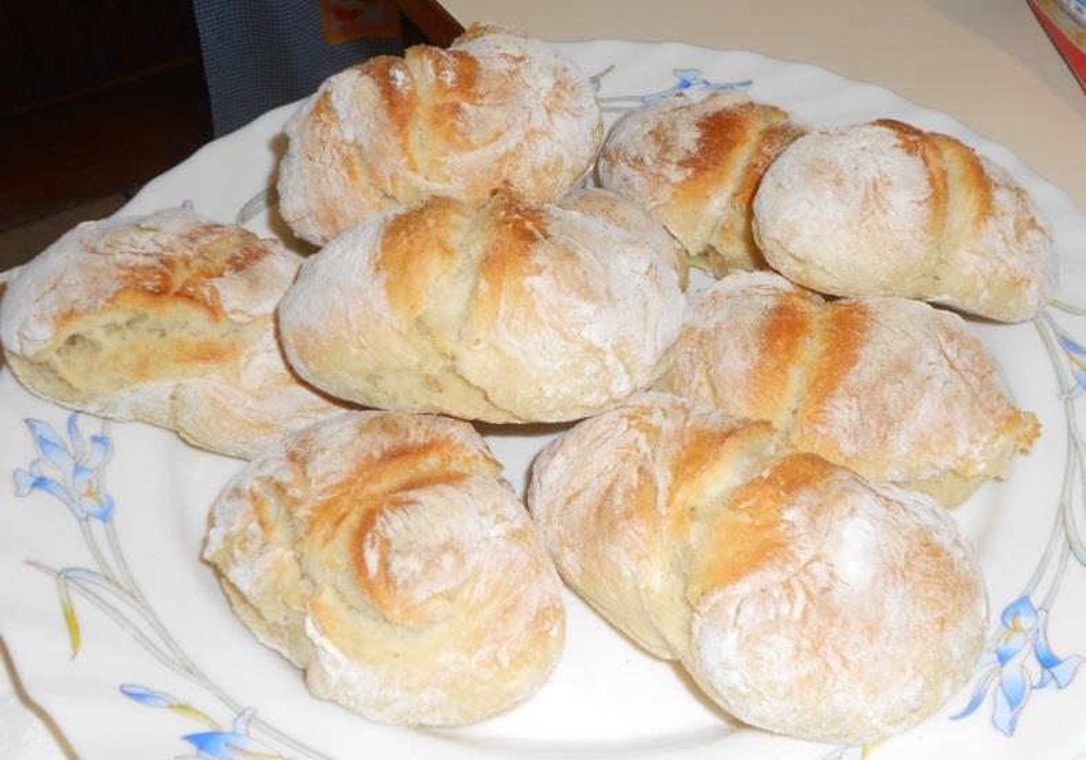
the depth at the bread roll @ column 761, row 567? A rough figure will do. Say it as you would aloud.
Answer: three hundred sixty millimetres
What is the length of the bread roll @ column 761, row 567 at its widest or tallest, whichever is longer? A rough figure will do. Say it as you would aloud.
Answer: one hundred five millimetres
